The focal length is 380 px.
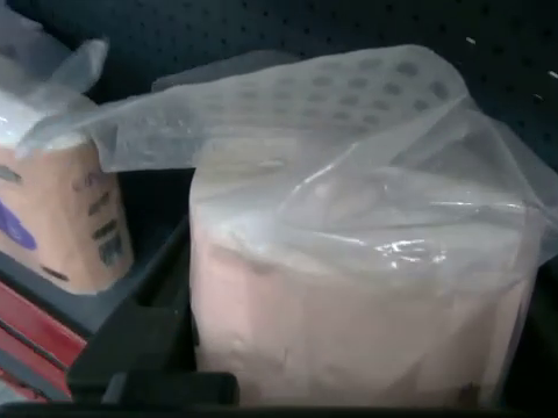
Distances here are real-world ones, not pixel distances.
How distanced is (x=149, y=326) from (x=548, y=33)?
13.52 inches

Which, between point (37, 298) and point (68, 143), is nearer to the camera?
point (68, 143)

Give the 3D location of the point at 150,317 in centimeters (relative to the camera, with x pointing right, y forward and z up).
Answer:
(-2.8, 8.5, -2.4)

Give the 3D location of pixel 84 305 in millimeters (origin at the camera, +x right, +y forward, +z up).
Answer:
(-201, 409, -101)

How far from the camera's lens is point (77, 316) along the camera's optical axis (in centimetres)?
40.2

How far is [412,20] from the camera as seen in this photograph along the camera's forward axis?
1.031 ft

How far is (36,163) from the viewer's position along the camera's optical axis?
0.950 feet

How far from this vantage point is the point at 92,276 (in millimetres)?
405

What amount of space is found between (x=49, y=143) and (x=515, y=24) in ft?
1.185

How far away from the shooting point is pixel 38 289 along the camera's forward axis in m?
0.411

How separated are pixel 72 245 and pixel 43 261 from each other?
1.49 inches

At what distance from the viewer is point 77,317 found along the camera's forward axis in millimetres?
401

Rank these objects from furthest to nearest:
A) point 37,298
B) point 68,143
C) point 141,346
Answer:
point 37,298, point 68,143, point 141,346

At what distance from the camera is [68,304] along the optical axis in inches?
16.03

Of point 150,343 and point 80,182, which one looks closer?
point 150,343

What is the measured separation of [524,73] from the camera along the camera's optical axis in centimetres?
29.5

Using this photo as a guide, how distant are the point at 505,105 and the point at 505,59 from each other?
0.039m
